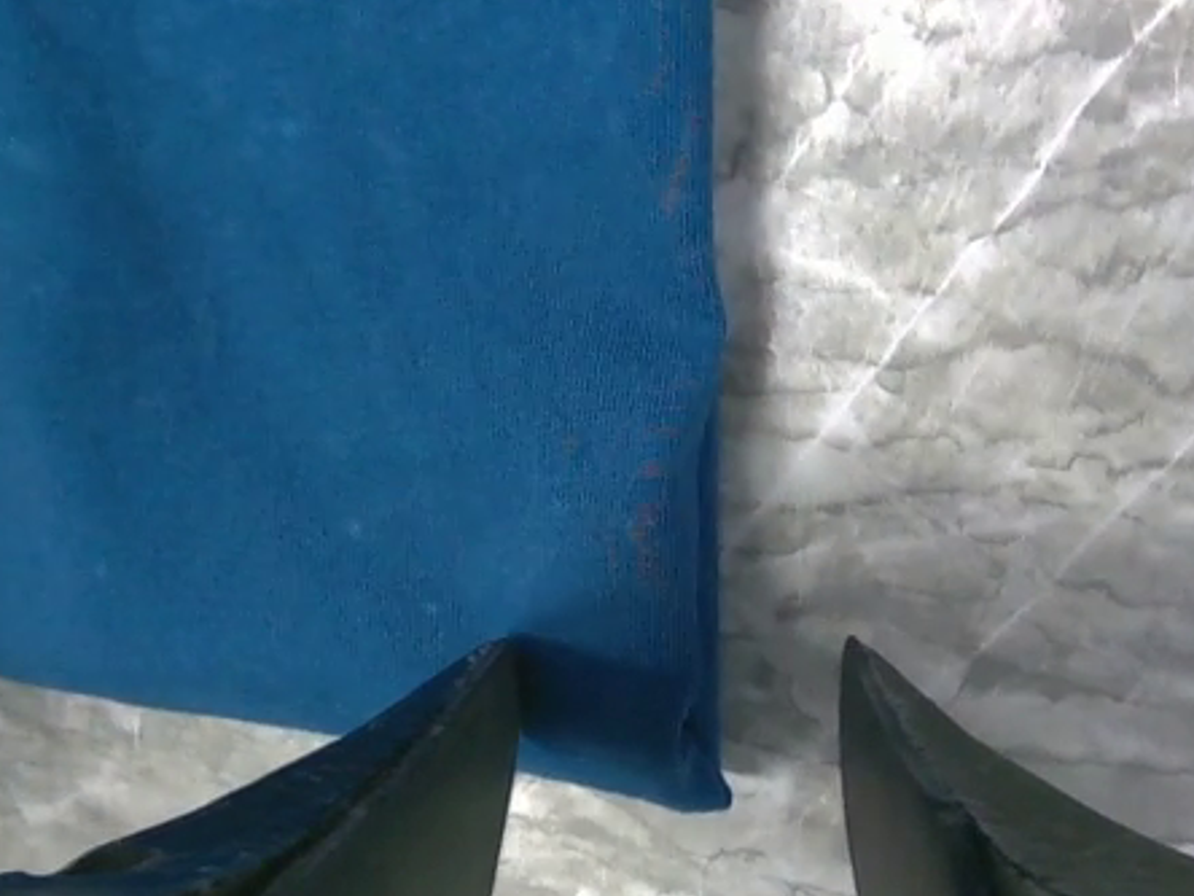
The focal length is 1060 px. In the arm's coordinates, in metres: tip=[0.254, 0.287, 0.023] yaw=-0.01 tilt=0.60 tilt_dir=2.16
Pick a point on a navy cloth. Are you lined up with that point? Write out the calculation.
Navy cloth: at (275, 305)
Spot straight below the gripper: (676, 670)
Offset right in the image ≈ -0.061 m
Offset up in the image ≈ 0.047 m
Image right, in the arm's axes = (cos(yaw), sin(yaw)) = (cos(-0.01), sin(-0.01)) = (1.000, -0.010)
Image up, in the arm's axes = (-sin(yaw), cos(yaw)) = (0.010, 1.000)
Move = offset right * image right + offset up * image up = -0.061 * (1.000, -0.010) + 0.047 * (0.010, 1.000) = (-0.061, 0.048) m
Goal = tip + move = (0.254, 0.287) + (-0.061, 0.048) = (0.193, 0.335) m
Length of the move = sqrt((-0.061)^2 + 0.048^2) = 0.078 m
Lined up (within 0.02 m)? 0.078 >= 0.02, so no
